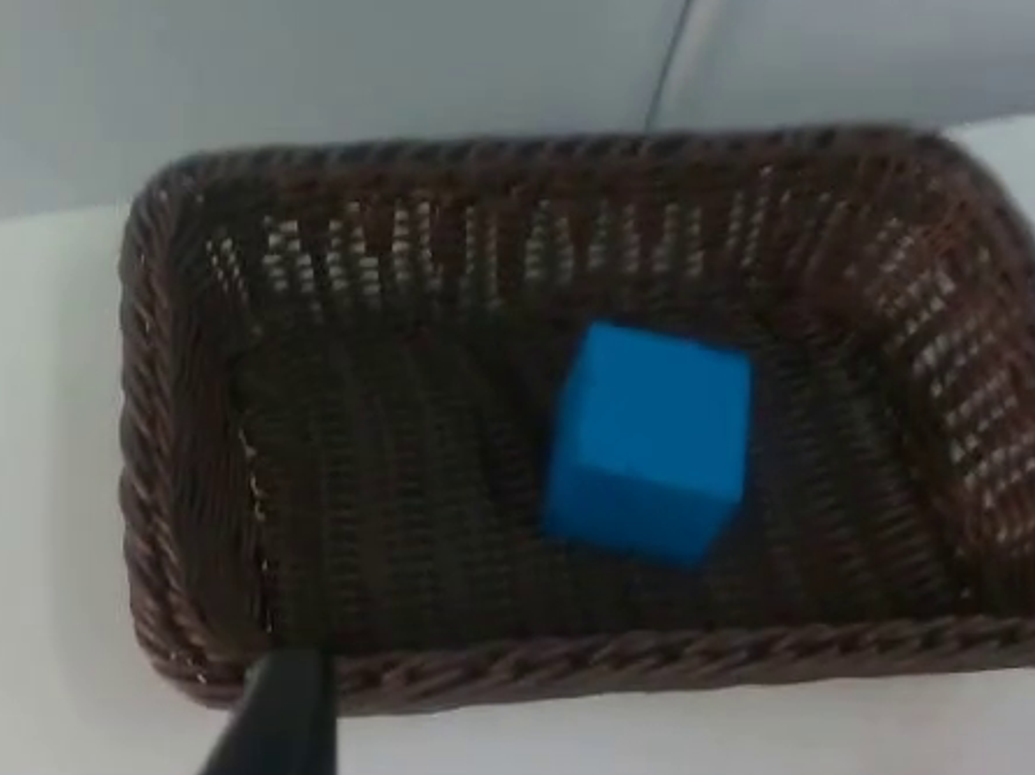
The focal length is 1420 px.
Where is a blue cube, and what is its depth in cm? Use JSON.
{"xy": [648, 442], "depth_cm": 41.1}
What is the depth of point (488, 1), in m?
0.508
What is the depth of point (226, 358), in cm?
48.3
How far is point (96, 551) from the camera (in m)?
0.461
